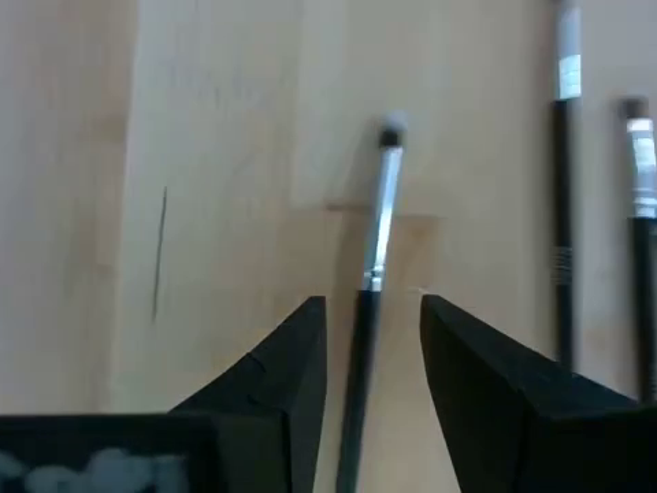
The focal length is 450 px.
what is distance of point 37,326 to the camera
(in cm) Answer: Point 37,326 lies at roughly 12.1 cm from the camera.
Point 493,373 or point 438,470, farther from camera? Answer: Checking point 493,373 against point 438,470, the farther from the camera turns out to be point 438,470.
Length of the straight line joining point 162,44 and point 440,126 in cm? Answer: From point 162,44 to point 440,126 it is 8.2 cm.
